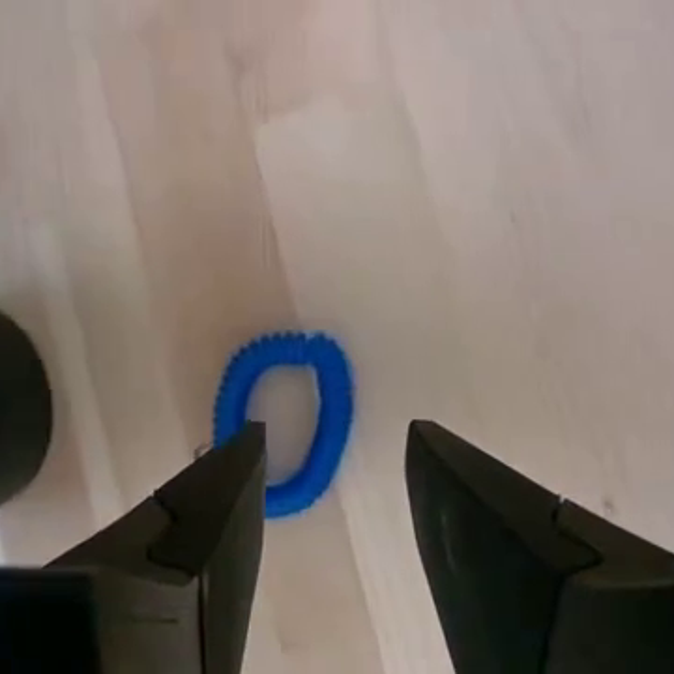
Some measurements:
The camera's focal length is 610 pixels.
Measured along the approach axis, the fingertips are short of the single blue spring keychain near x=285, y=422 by 0.075m.
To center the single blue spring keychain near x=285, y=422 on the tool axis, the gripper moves 0.011m left and 0.033m down.
